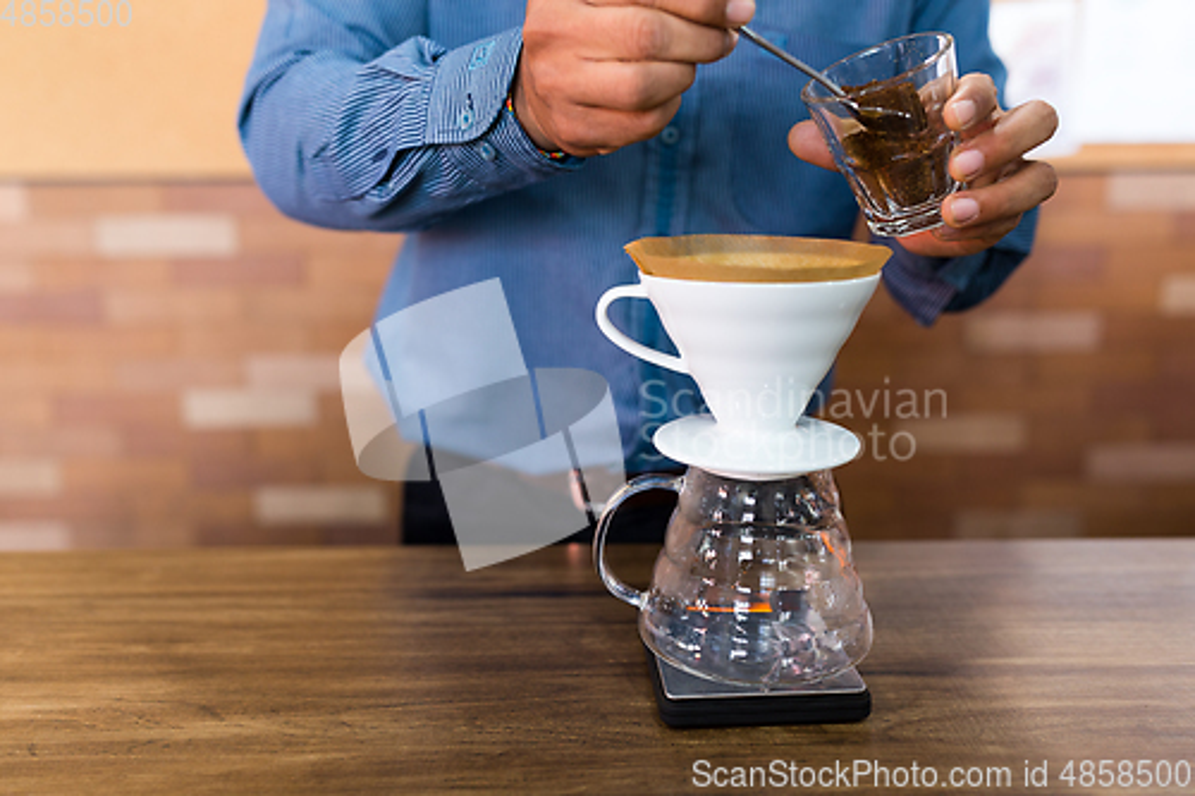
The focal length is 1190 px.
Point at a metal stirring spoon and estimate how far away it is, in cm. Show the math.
Position in the image: (842, 96)
Edges: (739, 29), (914, 132)
Span in the image = √((914 − 739)² + (132 − 29)²) = 203 px
Real span ≈ 10.6 cm
Depth = focal length × real span ÷ span in the image = 1190 × 10.6 ÷ 203 = 62.1 cm
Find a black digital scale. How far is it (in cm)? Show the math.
Position in the image: (756, 701)
Edges: (656, 696), (871, 706)
Span in the image = √((871 − 656)² + (706 − 696)²) = 215 px
Real span ≈ 10.6 cm
Depth = focal length × real span ÷ span in the image = 1190 × 10.6 ÷ 215 = 58.7 cm
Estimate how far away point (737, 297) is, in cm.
54.5
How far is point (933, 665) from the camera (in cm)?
64.7
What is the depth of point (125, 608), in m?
0.73
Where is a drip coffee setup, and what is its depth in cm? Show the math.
Position in the image: (751, 484)
Edges: (746, 240), (756, 723)
Span in the image = √((756 − 746)² + (723 − 240)²) = 483 px
Real span ≈ 24.3 cm
Depth = focal length × real span ÷ span in the image = 1190 × 24.3 ÷ 483 = 59.9 cm
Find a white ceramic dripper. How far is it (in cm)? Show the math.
Position in the image: (751, 343)
Edges: (737, 237), (770, 476)
Span in the image = √((770 − 737)² + (476 − 237)²) = 241 px
Real span ≈ 11.5 cm
Depth = focal length × real span ÷ span in the image = 1190 × 11.5 ÷ 241 = 56.8 cm
